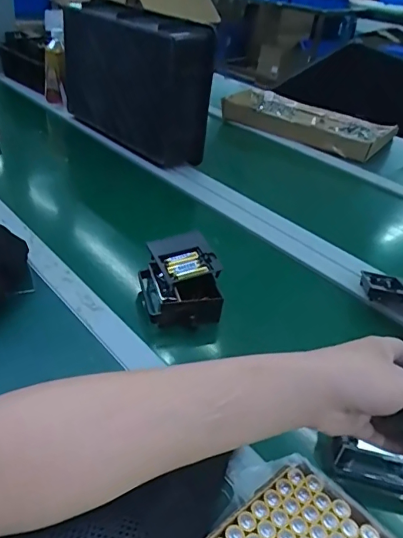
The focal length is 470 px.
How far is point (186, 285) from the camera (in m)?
0.579
